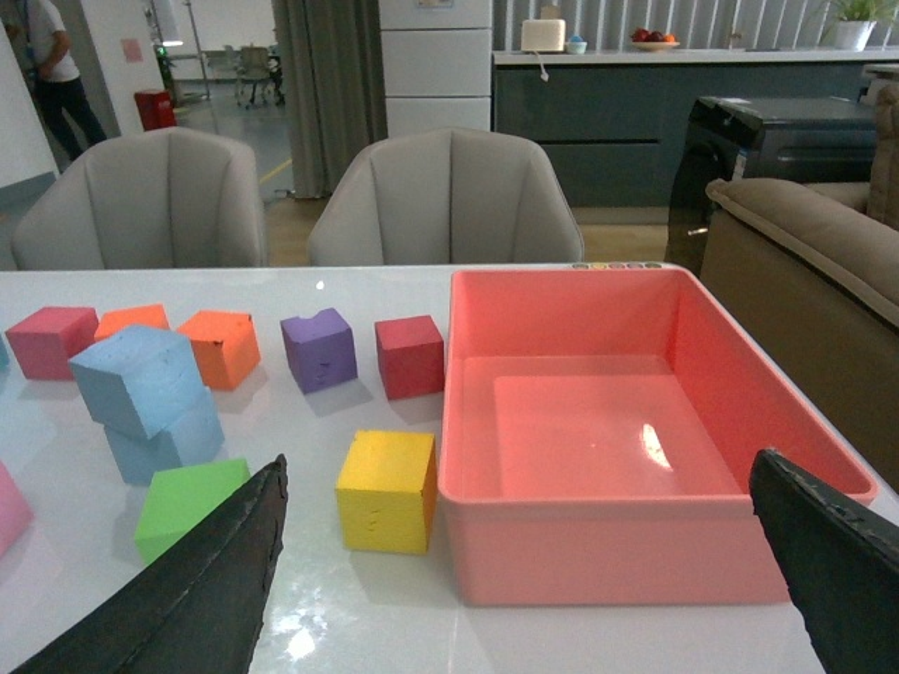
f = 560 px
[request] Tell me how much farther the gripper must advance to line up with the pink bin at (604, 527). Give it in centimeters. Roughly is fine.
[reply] Still 15 centimeters.
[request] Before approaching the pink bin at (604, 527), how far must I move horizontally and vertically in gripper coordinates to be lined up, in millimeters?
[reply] You'd move 79 millimeters to the right and 179 millimeters down.
